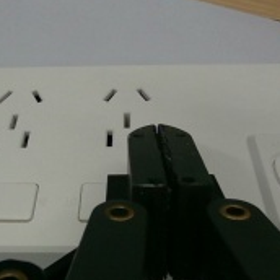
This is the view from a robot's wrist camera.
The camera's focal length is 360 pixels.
Say the depth of the white power strip at pixel <28, 140>. (in inches) No need to be exact. Answer in a sentence. Answer: The depth is 5 in.
I'd like the distance from the camera to the surface at <275, 40>. (in inches) No need to be exact. Answer in a sentence. Answer: That's 8 in.
farther from camera: the surface at <124, 88> or the surface at <209, 238>? Answer in a sentence. Answer: The surface at <124, 88> is further.
Which is nearer to us in this shot, the surface at <83, 85> or the surface at <262, 49>? Tell me briefly. Answer: The surface at <83, 85>, by the look of it.
Taking depth into account, what's the distance between the surface at <209, 238> and the surface at <83, 85>, in inches? No need to be exact. Tell me briefly. Answer: 4 in or so.
